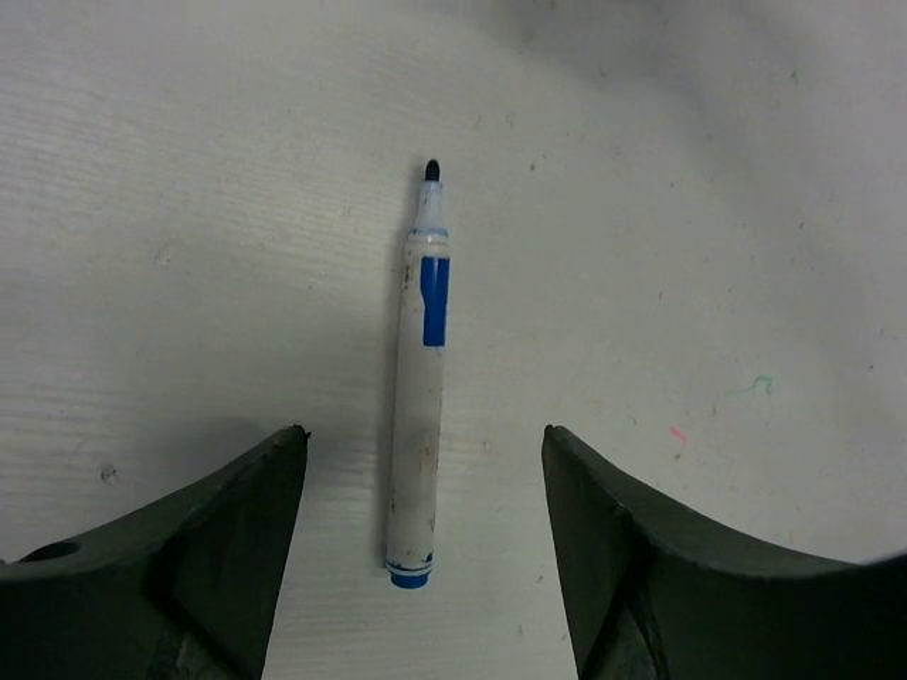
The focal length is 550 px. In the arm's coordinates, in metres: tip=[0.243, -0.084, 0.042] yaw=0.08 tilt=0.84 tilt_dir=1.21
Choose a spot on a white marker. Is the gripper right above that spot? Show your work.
White marker: pixel (427, 255)
Going straight down, the gripper lands at: (391, 410)
Offset right in the image ~ 0.010 m
Offset up in the image ~ 0.049 m
Image right, in the arm's axes = (cos(yaw), sin(yaw)) = (cos(0.08), sin(0.08)) = (0.997, 0.080)
Image up, in the arm's axes = (-sin(yaw), cos(yaw)) = (-0.080, 0.997)
Move = offset right * image right + offset up * image up = 0.010 * (0.997, 0.080) + 0.049 * (-0.080, 0.997) = (0.006, 0.050) m
New position = tip + move = (0.243, -0.084) + (0.006, 0.050) = (0.249, -0.034) m
Distance to move = sqrt(0.006**2 + 0.050**2) = 0.050 m
Lined up (within 0.02 m)? 0.050 >= 0.02, so no
